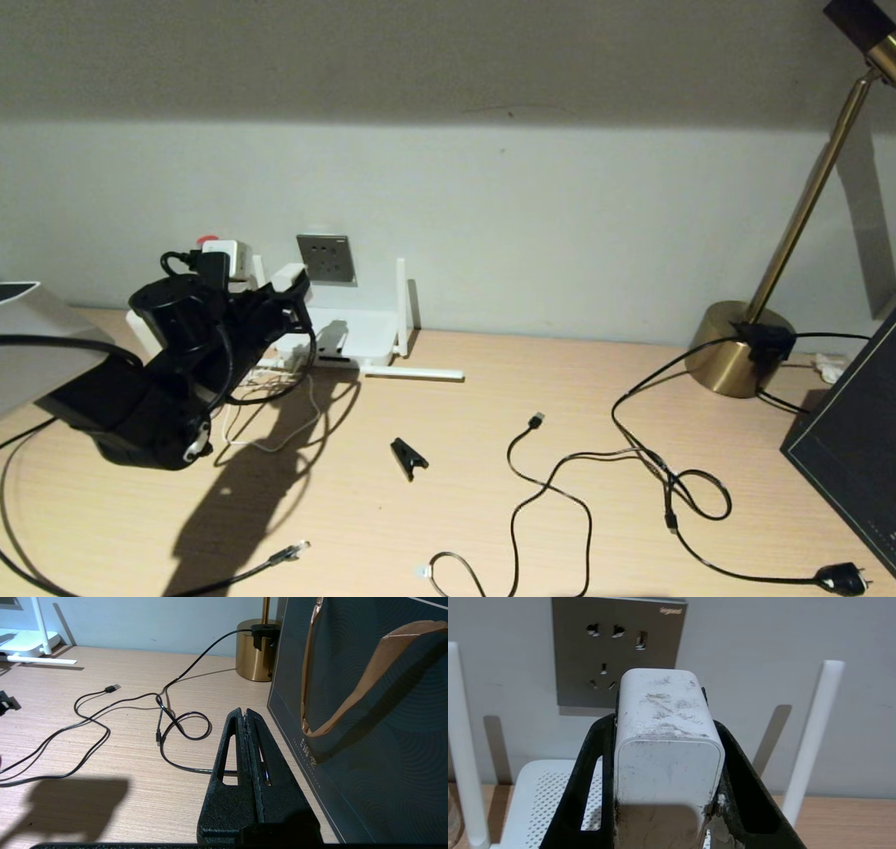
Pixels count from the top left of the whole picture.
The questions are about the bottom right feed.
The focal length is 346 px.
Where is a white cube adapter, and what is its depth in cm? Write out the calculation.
Pixel: (666, 759)
Endpoints: (614, 768), (720, 776)
Apparent size = sqrt((720 - 614)^2 + (776 - 768)^2) = 106 px
Real size ≈ 3.1 cm
Distance from the camera = focal length * real size / apparent size = 346 * 3.1 / 106 = 10.1 cm
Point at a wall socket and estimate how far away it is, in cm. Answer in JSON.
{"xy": [617, 648], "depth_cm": 23.9}
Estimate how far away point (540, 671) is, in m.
0.261
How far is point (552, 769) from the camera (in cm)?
32.1
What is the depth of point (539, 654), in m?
0.251
